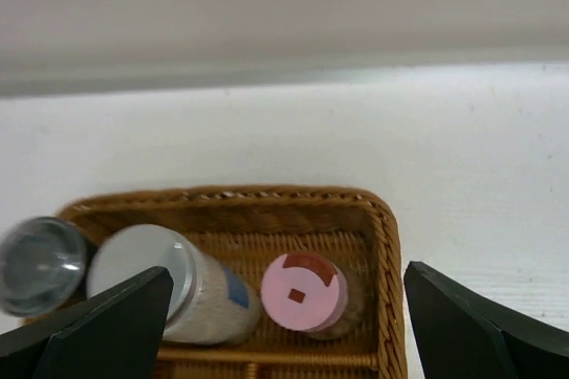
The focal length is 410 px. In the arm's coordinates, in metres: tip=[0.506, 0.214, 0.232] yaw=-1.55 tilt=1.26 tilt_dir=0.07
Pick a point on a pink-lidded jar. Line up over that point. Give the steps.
Pink-lidded jar: at (301, 293)
Going straight down, the gripper lands at: (317, 316)
Error right in the image: about -0.009 m
Error up in the image: about 0.013 m
Image right, in the arm's axes = (cos(yaw), sin(yaw)) = (cos(-1.55), sin(-1.55)) = (0.021, -1.000)
Image up, in the arm's axes = (-sin(yaw), cos(yaw)) = (1.000, 0.021)
Move = error right * image right + error up * image up = -0.009 * (0.021, -1.000) + 0.013 * (1.000, 0.021) = (0.013, 0.009) m
New position = tip + move = (0.506, 0.214) + (0.013, 0.009) = (0.519, 0.223) m
Length of the move = sqrt(0.013^2 + 0.009^2) = 0.016 m
Already lined up (within 0.02 m)? 0.016 < 0.02, so yes
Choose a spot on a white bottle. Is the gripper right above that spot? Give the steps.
White bottle: at (136, 251)
Going straight down, the gripper lands at: (317, 316)
Error right in the image: about -0.090 m
Error up in the image: about 0.030 m
Image right, in the arm's axes = (cos(yaw), sin(yaw)) = (cos(-1.55), sin(-1.55)) = (0.021, -1.000)
Image up, in the arm's axes = (-sin(yaw), cos(yaw)) = (1.000, 0.021)
Move = error right * image right + error up * image up = -0.090 * (0.021, -1.000) + 0.030 * (1.000, 0.021) = (0.028, 0.091) m
New position = tip + move = (0.506, 0.214) + (0.028, 0.091) = (0.534, 0.305) m
Length of the move = sqrt(0.028^2 + 0.091^2) = 0.095 m
Lined up (within 0.02 m)? 0.095 >= 0.02, so no
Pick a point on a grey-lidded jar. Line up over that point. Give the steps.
Grey-lidded jar: at (31, 265)
Going straight down, the gripper lands at: (317, 316)
Error right in the image: about -0.168 m
Error up in the image: about 0.032 m
Image right, in the arm's axes = (cos(yaw), sin(yaw)) = (cos(-1.55), sin(-1.55)) = (0.021, -1.000)
Image up, in the arm's axes = (-sin(yaw), cos(yaw)) = (1.000, 0.021)
Move = error right * image right + error up * image up = -0.168 * (0.021, -1.000) + 0.032 * (1.000, 0.021) = (0.028, 0.169) m
New position = tip + move = (0.506, 0.214) + (0.028, 0.169) = (0.534, 0.383) m
Length of the move = sqrt(0.028^2 + 0.169^2) = 0.171 m
Already lined up (within 0.02 m)? 0.171 >= 0.02, so no
